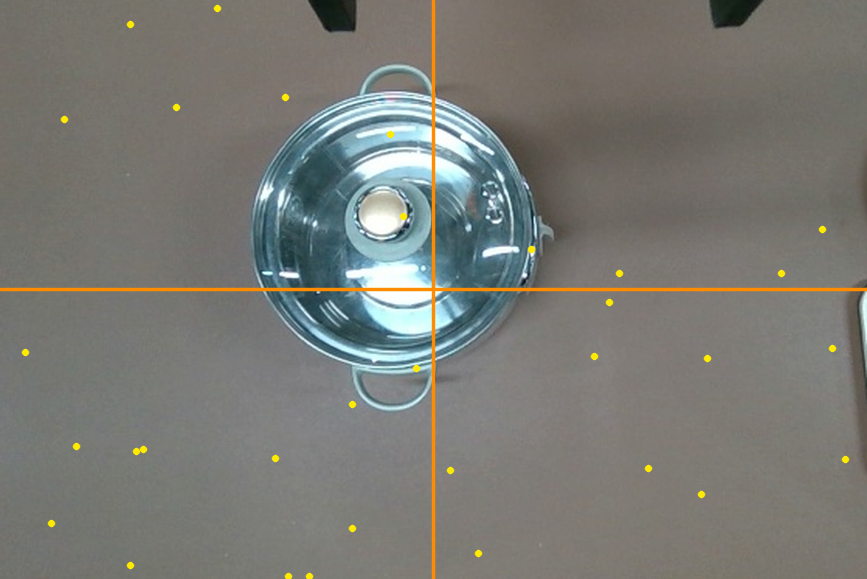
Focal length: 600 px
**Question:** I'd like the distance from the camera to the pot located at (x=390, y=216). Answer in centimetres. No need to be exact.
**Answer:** 48

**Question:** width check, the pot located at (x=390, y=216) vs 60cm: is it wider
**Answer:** No.

